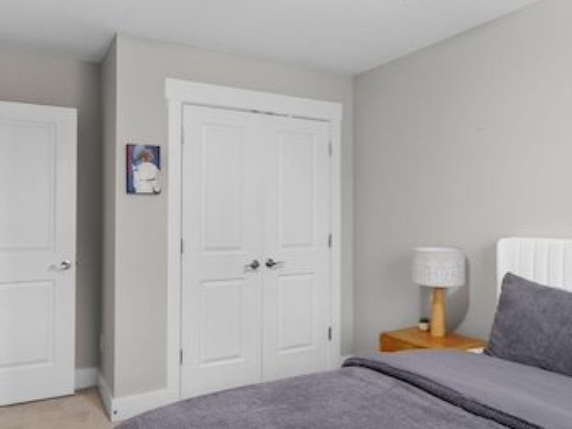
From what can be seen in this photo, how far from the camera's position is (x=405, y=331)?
3351mm

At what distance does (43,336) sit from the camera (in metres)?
3.63

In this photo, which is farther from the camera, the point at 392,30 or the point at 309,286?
the point at 309,286

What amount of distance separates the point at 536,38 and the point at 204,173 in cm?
223

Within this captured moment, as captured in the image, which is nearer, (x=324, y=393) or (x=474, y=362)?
(x=324, y=393)

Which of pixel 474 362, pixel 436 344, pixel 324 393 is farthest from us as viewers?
pixel 436 344

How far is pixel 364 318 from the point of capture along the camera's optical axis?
4165 millimetres

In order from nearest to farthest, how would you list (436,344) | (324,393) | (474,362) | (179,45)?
(324,393) → (474,362) → (436,344) → (179,45)

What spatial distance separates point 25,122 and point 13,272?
3.38ft

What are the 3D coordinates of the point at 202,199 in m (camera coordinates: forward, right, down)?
(3.61, -0.58, -0.11)

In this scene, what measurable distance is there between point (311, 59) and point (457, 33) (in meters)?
1.09

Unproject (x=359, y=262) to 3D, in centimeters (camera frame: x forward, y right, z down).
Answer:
(422, 61, 39)

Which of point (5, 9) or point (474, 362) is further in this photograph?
point (5, 9)

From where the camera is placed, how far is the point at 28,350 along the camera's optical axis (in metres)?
3.58

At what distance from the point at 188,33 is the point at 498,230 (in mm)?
2298

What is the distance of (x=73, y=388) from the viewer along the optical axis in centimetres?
372

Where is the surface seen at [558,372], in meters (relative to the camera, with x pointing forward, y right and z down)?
(2.06, 1.10, 0.64)

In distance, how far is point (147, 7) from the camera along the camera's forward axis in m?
2.91

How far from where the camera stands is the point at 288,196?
398 cm

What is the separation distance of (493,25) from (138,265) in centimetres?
266

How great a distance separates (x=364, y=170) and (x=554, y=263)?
72.4 inches

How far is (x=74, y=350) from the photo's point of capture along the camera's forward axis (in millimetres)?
3800

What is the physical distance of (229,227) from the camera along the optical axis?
12.2 ft
